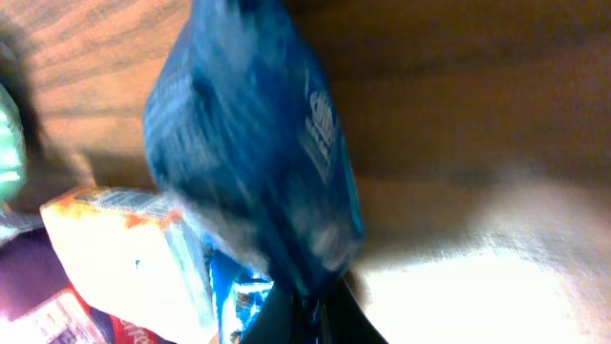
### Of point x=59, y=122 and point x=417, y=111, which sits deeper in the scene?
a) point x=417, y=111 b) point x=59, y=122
b

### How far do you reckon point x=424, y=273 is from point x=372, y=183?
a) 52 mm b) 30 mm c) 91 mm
b

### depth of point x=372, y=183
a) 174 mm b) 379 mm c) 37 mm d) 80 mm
d

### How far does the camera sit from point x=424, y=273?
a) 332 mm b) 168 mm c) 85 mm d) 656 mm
c

